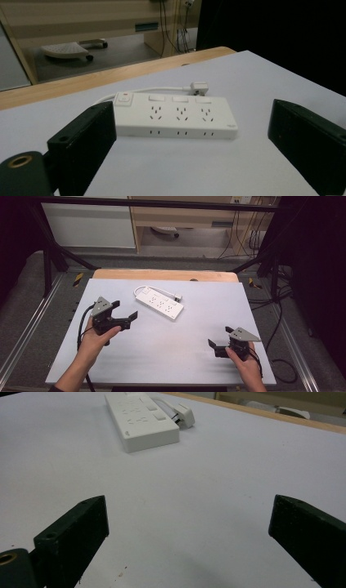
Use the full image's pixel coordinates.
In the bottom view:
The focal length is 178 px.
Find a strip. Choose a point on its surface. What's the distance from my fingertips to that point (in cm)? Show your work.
Where the fingertips would meet: pixel (186, 503), depth ≈ 11.2 cm
Strip: pixel (140, 420), depth ≈ 28.7 cm
Forward = object depth − fingertip depth = 28.7 − 11.2 = 17.5 cm
Right of the fingertips ≈ -6.0 cm
Down from the fingertips ≈ -12.2 cm
Total distance = √(forward² + right² + down²) = √(17.5² + (-6.0)² + (-12.2)²) = 22.2 cm
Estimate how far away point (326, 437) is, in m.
0.290
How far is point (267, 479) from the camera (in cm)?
21.9
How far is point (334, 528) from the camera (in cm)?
6.4
